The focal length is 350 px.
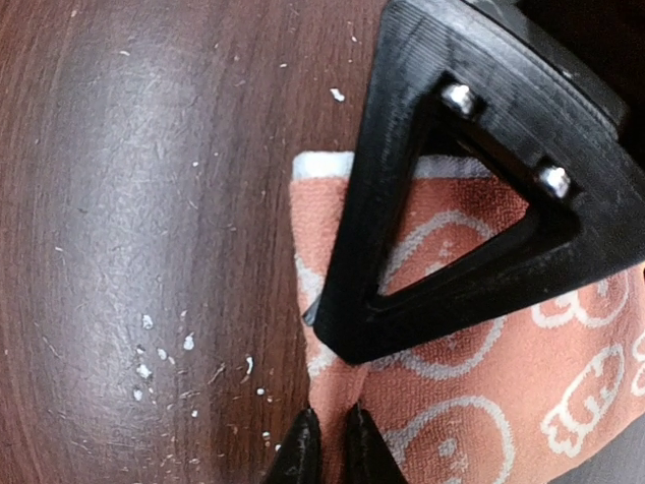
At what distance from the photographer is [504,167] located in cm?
7.1

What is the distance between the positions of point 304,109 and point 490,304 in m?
0.075

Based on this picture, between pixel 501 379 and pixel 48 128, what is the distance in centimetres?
16.9

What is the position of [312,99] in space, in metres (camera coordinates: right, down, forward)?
(-0.003, -0.044, 0.100)

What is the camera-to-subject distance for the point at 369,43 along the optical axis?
0.345ft

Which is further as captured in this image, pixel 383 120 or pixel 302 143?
pixel 302 143

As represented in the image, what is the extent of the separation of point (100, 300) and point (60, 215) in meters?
0.029

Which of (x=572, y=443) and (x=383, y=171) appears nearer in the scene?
(x=383, y=171)

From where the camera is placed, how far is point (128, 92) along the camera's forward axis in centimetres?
8.8

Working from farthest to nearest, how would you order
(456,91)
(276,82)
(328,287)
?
(276,82)
(328,287)
(456,91)

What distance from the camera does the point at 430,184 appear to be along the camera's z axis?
0.325 ft

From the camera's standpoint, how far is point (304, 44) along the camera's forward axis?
10.0 centimetres

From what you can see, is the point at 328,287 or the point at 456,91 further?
the point at 328,287

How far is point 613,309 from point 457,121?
0.114 m

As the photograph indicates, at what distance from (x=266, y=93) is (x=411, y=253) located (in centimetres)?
6.4

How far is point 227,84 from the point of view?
0.311 ft

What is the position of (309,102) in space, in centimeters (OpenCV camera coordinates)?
(-0.4, -4.3, 10.0)

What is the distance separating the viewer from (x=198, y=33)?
0.093 meters

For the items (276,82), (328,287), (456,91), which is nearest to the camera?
(456,91)

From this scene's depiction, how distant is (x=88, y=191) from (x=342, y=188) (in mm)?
74

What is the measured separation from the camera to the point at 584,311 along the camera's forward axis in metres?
0.106

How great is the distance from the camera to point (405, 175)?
0.204 feet

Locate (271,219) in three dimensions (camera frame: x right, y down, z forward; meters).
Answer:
(-0.014, -0.006, 0.096)
